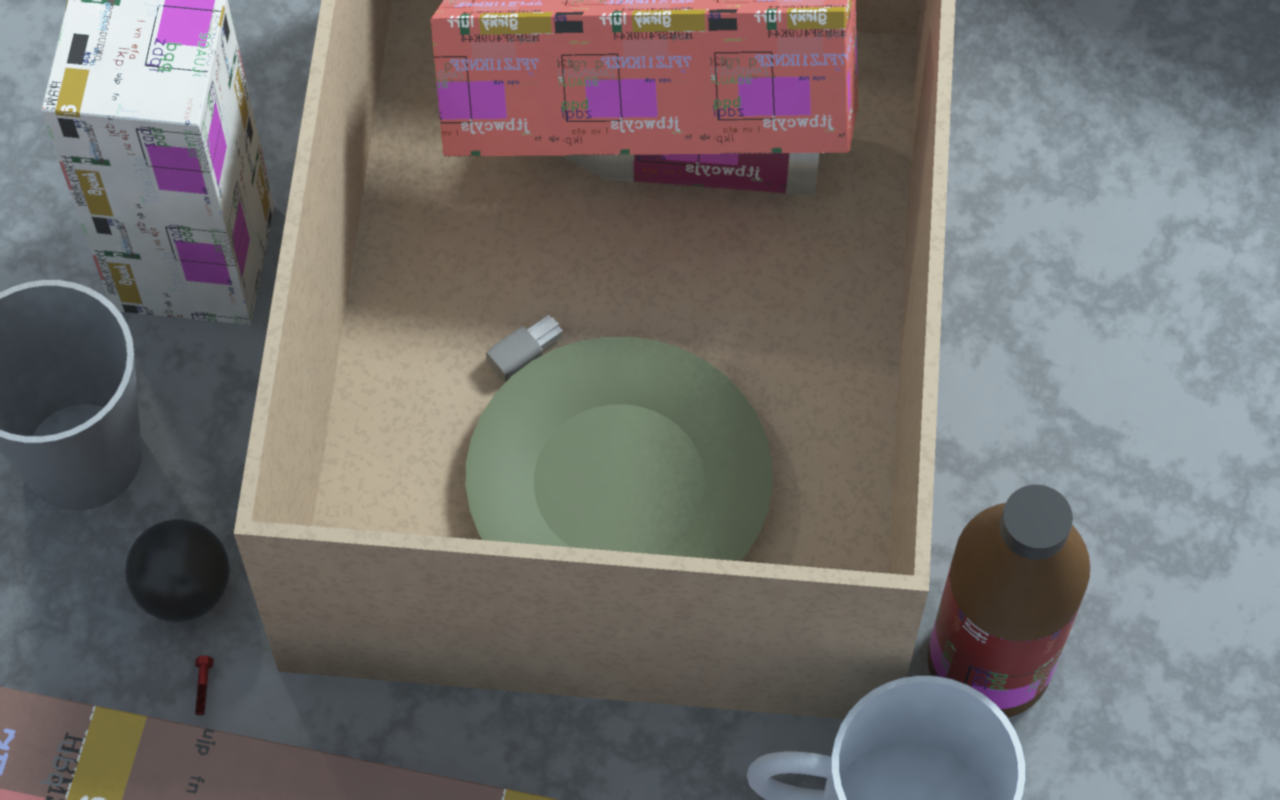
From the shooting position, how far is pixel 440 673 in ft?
4.37

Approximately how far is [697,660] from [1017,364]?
0.26 m

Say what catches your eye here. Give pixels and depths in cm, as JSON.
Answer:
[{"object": "bottle", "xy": [1011, 598], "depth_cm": 122.3}, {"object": "cup", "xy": [65, 388], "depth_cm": 139.4}]

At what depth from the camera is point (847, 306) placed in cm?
143.6

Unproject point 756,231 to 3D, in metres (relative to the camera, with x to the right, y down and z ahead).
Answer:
(0.061, -0.088, 1.456)

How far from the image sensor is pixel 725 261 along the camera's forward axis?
4.750ft

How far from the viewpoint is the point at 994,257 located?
4.767ft

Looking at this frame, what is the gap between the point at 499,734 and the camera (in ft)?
4.38

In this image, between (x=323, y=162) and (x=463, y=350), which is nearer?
(x=323, y=162)

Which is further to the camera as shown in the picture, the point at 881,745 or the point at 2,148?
the point at 2,148

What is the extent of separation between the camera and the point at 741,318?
1.43 m

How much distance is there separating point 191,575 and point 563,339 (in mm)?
233

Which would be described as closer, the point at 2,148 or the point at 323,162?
the point at 323,162

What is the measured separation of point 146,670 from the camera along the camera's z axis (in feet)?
4.43

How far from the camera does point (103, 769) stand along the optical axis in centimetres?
127.3

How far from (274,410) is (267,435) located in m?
0.02

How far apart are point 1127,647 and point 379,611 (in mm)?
370

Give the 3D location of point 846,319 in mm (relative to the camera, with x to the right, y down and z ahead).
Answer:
(107, -42, 1433)
